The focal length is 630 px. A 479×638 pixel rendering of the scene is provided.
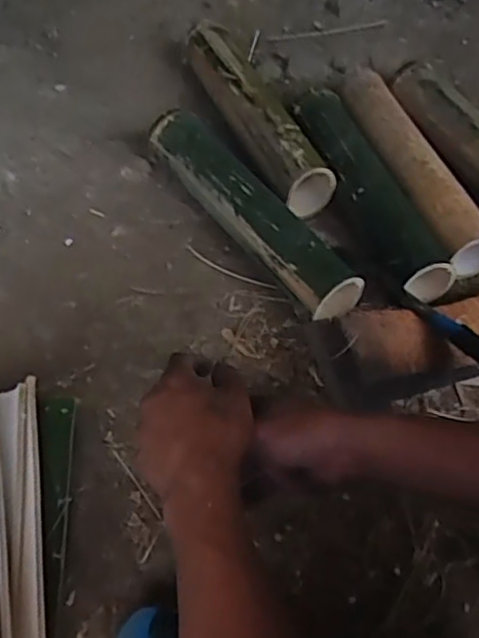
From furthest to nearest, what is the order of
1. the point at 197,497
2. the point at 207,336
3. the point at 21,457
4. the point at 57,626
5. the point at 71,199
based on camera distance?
the point at 71,199
the point at 207,336
the point at 21,457
the point at 57,626
the point at 197,497

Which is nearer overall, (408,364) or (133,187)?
(408,364)

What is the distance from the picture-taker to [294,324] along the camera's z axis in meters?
0.967

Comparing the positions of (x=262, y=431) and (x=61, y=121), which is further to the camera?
(x=61, y=121)

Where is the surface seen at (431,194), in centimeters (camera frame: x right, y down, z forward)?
(32.0, -20.7, 103.9)

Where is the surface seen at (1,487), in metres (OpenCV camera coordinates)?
(-0.263, 0.186, 0.709)

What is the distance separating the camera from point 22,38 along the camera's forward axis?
1.422 m

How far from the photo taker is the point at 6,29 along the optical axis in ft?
4.757

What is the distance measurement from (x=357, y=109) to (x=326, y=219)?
0.763 ft

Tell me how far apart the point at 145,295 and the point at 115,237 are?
137mm

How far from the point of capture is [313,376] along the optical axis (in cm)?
90.0

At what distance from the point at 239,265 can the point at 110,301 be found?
0.210m

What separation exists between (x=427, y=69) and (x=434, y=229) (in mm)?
417

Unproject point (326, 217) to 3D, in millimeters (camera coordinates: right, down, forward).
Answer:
(156, -181, 1119)

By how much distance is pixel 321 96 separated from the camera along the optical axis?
1.166 metres

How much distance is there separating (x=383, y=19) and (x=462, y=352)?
1022 millimetres

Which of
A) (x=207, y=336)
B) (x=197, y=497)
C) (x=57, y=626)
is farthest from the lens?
(x=207, y=336)

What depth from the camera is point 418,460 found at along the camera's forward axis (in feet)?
1.394

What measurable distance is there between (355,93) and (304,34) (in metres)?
0.337

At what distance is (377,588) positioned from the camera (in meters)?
0.707

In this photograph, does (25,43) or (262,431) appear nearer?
(262,431)

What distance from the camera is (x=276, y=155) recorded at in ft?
3.536

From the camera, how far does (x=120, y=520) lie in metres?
0.726
